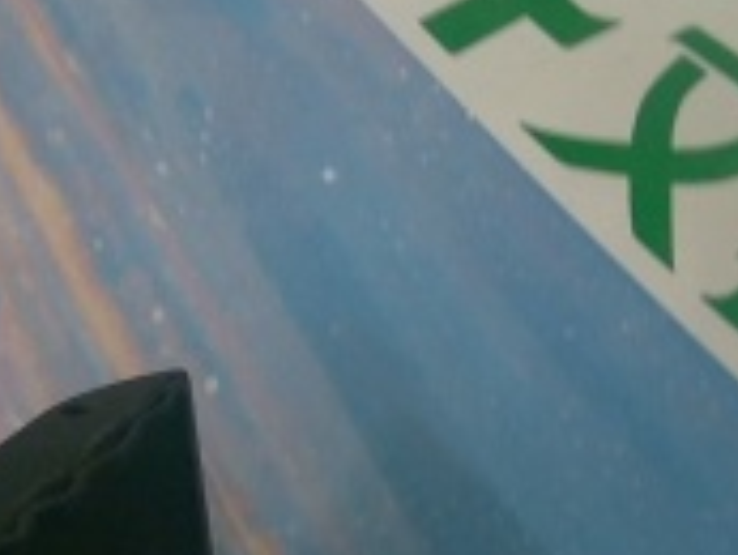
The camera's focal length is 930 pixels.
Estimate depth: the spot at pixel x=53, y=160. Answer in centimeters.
I'd say 16.8 cm.
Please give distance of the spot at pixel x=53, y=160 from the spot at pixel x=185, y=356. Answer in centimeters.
Close to 5.1 cm.
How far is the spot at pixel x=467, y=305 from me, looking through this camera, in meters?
It's about 0.126 m away.
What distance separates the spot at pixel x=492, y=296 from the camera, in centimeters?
Depth: 12.5 cm.
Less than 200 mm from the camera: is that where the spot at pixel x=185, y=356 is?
Yep
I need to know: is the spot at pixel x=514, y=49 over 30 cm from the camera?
Nope
